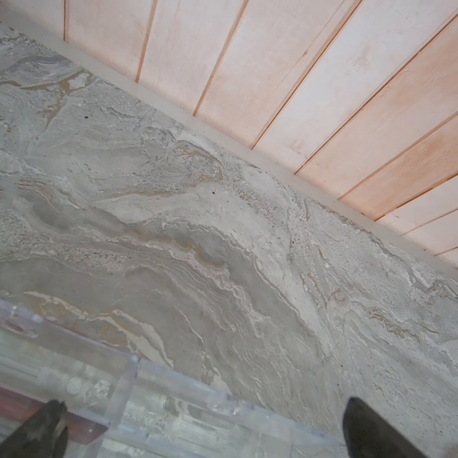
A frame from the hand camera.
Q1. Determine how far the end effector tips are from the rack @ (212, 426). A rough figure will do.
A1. The rack @ (212, 426) is 133 millimeters away.

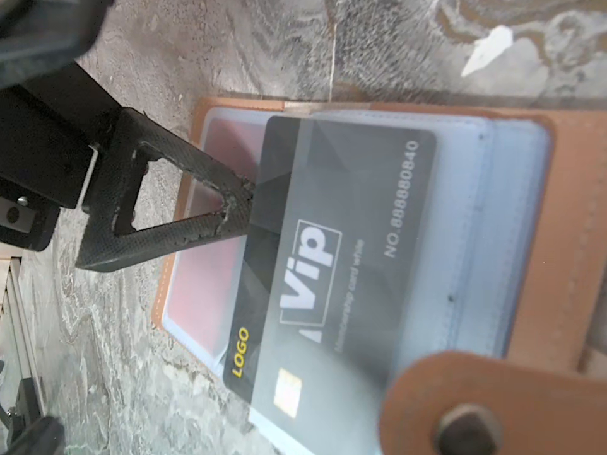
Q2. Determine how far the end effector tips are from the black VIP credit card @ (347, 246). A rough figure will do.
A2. The black VIP credit card @ (347, 246) is 50 millimeters away.

